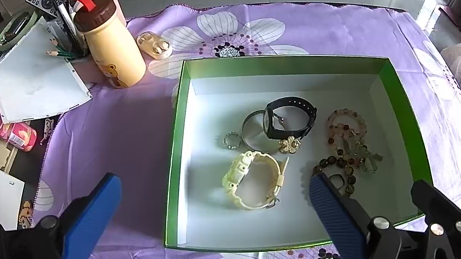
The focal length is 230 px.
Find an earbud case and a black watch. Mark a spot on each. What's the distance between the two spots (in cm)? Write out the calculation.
Earbud case: at (154, 44), depth ≈ 37.6 cm
Black watch: at (289, 117), depth ≈ 29.2 cm
Gap across the image ≈ 23.5 cm
Depth gap = 37.6 - 29.2 = 8.4 cm
Straight-line distance = sqrt(gap across the image^2 + depth gap^2) = sqrt(23.5^2 + 8.4^2) = 25.0 cm
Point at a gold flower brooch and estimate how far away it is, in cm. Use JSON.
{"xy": [289, 145], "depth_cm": 25.7}
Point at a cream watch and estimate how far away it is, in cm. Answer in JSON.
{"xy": [254, 184], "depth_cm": 25.1}
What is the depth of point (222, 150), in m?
0.281
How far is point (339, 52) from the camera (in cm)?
34.9
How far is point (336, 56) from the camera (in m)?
0.249
